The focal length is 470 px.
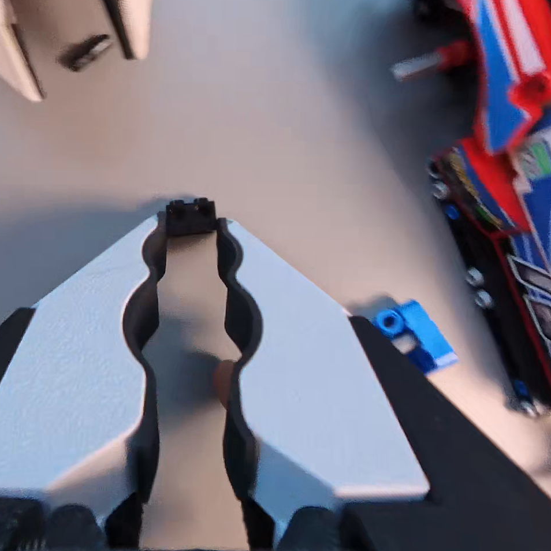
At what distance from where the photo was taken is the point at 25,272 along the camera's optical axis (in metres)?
0.140

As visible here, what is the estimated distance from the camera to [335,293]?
166mm

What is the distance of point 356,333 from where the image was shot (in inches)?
3.71

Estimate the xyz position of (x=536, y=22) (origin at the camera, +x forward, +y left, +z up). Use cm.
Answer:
(13.3, -6.6, 6.6)

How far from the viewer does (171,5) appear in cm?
15.7

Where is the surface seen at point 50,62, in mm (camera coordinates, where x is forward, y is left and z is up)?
(146, 77, 73)

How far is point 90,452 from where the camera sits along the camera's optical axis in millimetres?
64

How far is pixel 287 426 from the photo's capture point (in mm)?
74

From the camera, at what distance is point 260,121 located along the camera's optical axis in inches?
6.41

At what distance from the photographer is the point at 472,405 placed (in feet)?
0.578

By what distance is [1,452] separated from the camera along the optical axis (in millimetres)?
62
